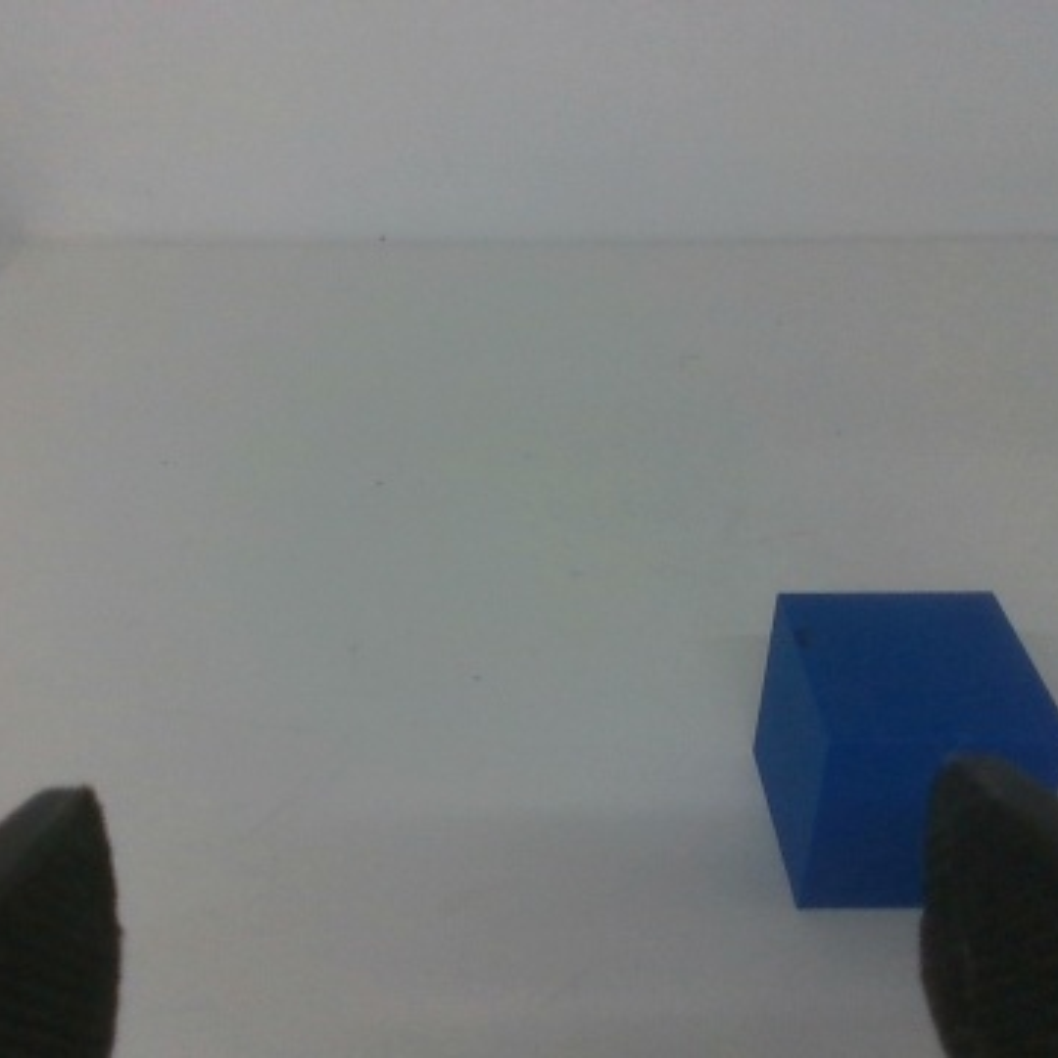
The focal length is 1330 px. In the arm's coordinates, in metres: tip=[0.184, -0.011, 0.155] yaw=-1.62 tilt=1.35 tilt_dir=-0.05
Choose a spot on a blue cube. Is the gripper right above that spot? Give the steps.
Blue cube: pixel (912, 745)
Spot straight below the gripper: below the picture
Offset right in the picture ≈ 0.082 m
Offset up in the picture ≈ 0.116 m
Picture right, in the arm's axes = (cos(yaw), sin(yaw)) = (cos(-1.62), sin(-1.62)) = (-0.049, -0.999)
Picture up, in the arm's axes = (-sin(yaw), cos(yaw)) = (0.999, -0.049)
Move = offset right × picture right + offset up × picture up = 0.082 × (-0.049, -0.999) + 0.116 × (0.999, -0.049) = (0.112, -0.088) m
Goal = tip + move = (0.184, -0.011) + (0.112, -0.088) = (0.296, -0.099) m
Length of the move = √(0.112² + (-0.088)²) = 0.142 m
Lined up (within 0.02 m)? 0.142 ≥ 0.02, so no
